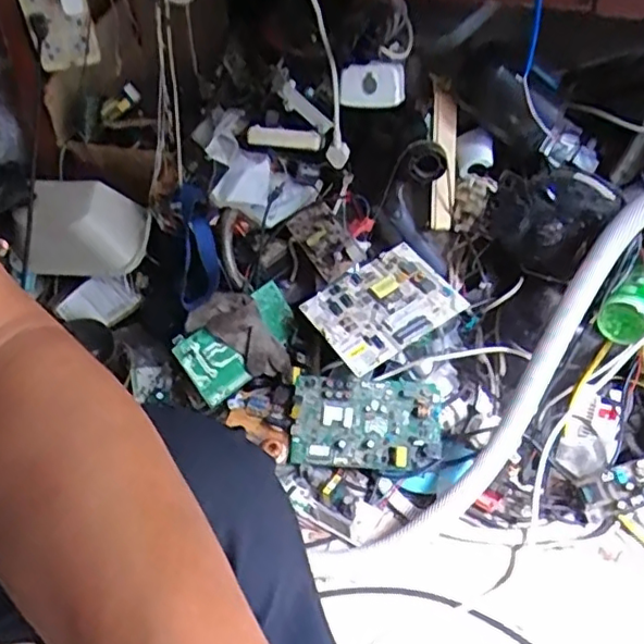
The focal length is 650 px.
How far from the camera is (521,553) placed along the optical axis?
858 millimetres

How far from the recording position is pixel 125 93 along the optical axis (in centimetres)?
103.1

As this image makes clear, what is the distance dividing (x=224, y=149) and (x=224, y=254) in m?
0.15

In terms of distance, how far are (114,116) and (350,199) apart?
0.40m

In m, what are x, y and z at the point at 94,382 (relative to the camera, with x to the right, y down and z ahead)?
(-0.101, 0.027, 0.289)

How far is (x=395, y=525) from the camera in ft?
2.94

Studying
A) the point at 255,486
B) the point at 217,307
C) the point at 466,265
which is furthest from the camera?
the point at 466,265

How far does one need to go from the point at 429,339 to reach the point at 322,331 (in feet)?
0.53

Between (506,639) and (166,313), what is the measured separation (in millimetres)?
699

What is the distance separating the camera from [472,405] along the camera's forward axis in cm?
100.3

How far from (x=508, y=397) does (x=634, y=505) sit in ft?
0.74

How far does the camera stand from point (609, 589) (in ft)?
2.73

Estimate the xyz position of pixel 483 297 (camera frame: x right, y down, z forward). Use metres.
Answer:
(0.262, -0.040, 1.061)

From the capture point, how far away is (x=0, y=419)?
276mm

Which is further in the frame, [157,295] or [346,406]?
[157,295]

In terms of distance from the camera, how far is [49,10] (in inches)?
35.69

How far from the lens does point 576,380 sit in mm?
969

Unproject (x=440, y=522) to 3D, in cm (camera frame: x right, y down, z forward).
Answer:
(16.1, 27.4, 89.3)

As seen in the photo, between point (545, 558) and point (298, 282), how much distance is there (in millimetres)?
554

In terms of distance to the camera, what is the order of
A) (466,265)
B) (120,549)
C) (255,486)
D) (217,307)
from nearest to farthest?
(120,549) < (255,486) < (217,307) < (466,265)

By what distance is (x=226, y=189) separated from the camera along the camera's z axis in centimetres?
99.1

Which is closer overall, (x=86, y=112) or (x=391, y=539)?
(x=391, y=539)

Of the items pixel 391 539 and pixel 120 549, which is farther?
pixel 391 539
